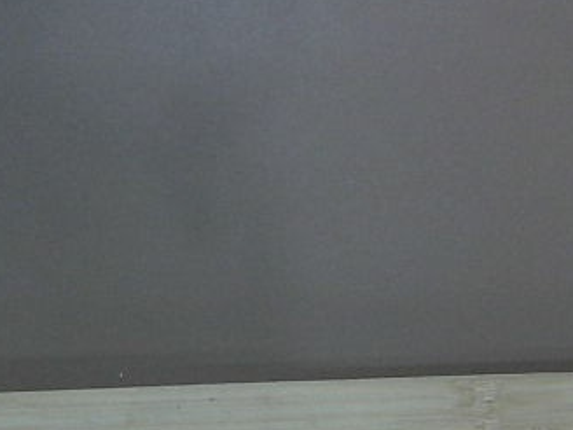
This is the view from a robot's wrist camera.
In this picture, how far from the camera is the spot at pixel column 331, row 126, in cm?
About 33.2 centimeters from the camera.
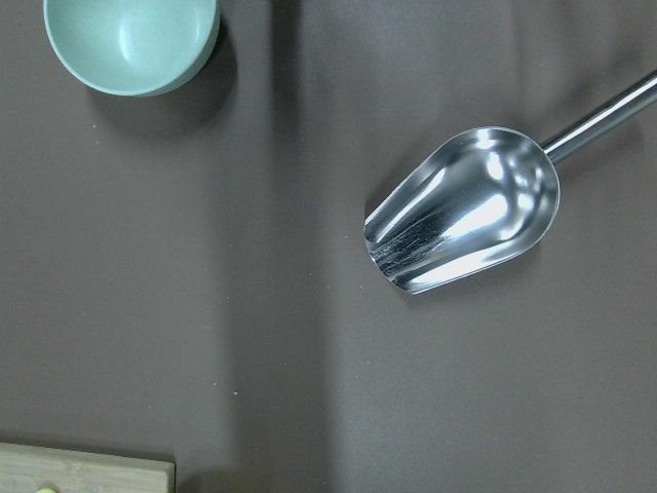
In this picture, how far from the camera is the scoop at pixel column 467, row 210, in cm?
About 36.2 centimeters from the camera.
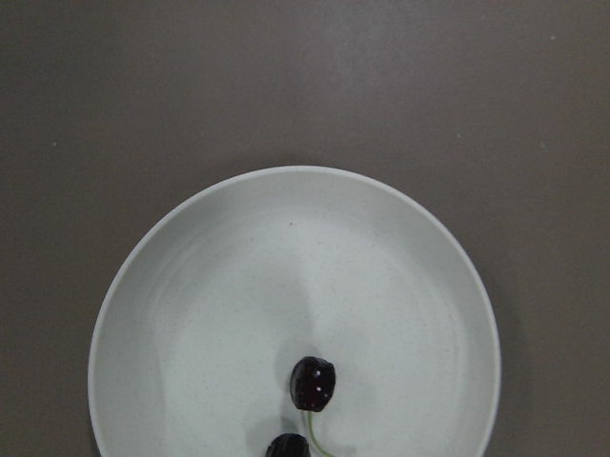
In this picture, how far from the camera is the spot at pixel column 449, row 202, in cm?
About 25.7 centimeters from the camera.
